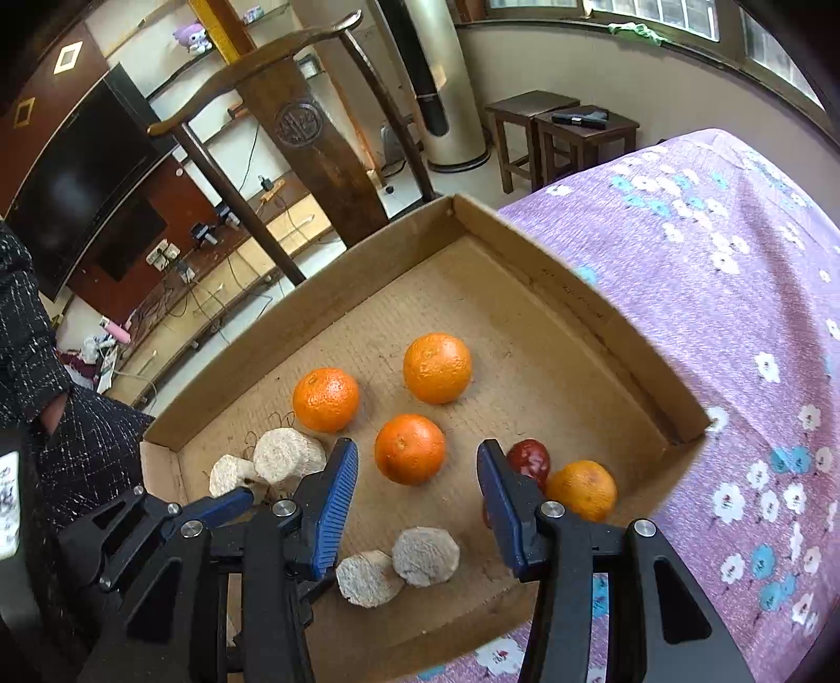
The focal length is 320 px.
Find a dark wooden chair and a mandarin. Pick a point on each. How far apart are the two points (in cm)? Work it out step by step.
Dark wooden chair: at (310, 136), depth ≈ 47.9 cm
Mandarin: at (409, 447), depth ≈ 14.0 cm
Gap in the image plane ≈ 50.7 cm
Depth gap = 47.9 − 14.0 = 33.9 cm
Straight-line distance = √(gap in the image plane² + depth gap²) = √(50.7² + 33.9²) = 61.0 cm
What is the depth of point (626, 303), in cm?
17.5
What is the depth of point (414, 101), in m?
1.268
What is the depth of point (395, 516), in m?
0.152
